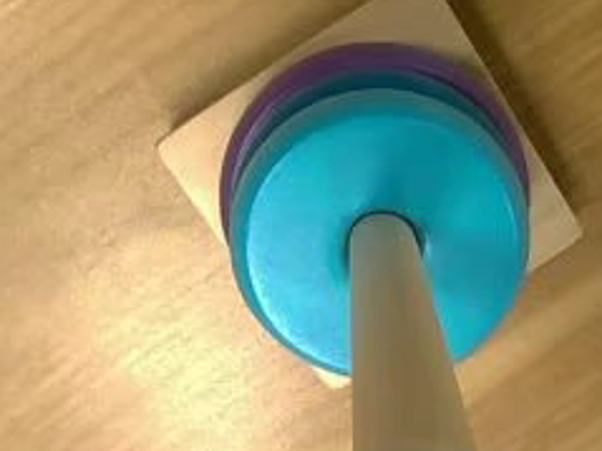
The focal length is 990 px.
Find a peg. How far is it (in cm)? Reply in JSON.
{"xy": [414, 409], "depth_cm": 12.3}
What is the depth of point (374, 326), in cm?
15.5
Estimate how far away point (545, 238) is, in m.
0.268
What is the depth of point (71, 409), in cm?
29.5
